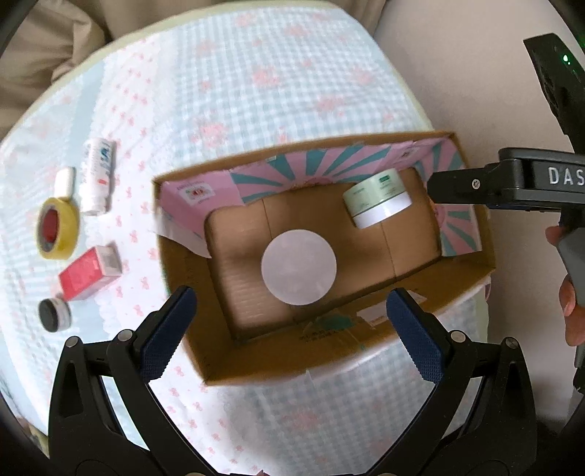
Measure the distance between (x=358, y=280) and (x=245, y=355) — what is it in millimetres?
152

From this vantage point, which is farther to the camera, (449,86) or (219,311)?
(449,86)

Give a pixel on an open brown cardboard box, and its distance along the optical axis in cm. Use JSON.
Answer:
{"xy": [471, 278], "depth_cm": 18.0}

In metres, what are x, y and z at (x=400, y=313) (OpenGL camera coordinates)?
(0.051, -0.042, -0.091)

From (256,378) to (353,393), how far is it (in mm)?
172

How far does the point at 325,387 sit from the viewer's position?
0.23 meters

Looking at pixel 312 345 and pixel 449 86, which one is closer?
pixel 312 345

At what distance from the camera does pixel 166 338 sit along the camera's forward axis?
0.243 feet

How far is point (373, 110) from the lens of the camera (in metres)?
0.29

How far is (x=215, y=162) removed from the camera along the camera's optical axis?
0.16 m

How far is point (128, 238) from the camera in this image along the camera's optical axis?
0.24m

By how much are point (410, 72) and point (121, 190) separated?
72.7 cm

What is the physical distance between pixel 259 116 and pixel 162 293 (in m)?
0.26

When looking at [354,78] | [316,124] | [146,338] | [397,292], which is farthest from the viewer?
[354,78]

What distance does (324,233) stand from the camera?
259mm

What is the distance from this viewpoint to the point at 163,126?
26.1 centimetres

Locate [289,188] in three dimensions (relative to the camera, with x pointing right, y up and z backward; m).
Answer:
(-0.004, 0.040, -0.246)

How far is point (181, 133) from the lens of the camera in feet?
0.86
